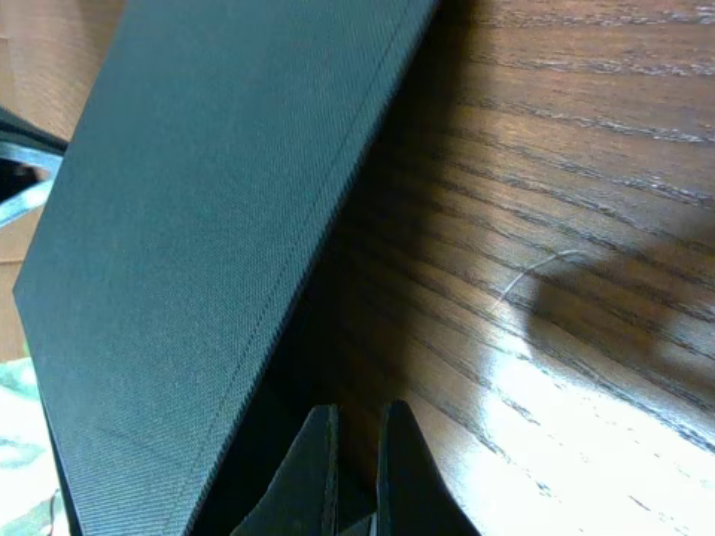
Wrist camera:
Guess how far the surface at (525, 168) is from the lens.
The estimated depth of the surface at (525, 168) from the camera is 9.9cm.
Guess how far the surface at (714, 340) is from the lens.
The estimated depth of the surface at (714, 340) from the camera is 8.0cm.
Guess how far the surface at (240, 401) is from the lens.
The estimated depth of the surface at (240, 401) from the camera is 10.0cm.
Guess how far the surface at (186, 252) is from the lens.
The estimated depth of the surface at (186, 252) from the camera is 12.9cm.
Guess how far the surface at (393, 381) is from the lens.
The estimated depth of the surface at (393, 381) from the camera is 14.4cm.
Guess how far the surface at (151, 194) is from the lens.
The estimated depth of the surface at (151, 194) from the camera is 15.3cm.
